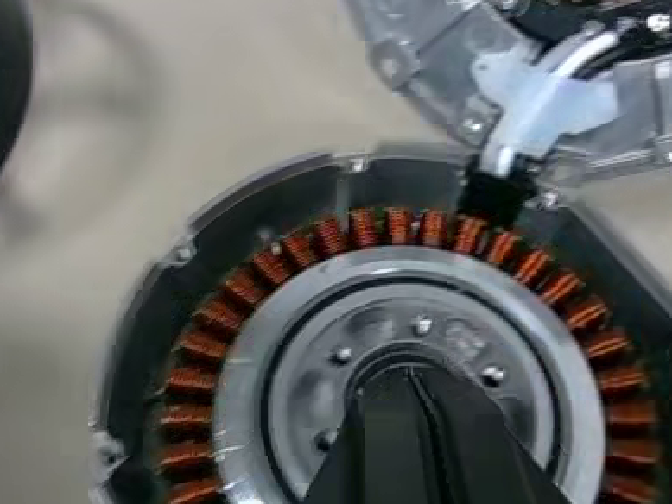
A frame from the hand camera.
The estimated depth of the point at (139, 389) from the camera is 10 centimeters.
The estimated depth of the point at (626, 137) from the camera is 11 centimeters.
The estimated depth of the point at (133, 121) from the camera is 16 centimeters.
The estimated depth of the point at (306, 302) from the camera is 11 centimeters.
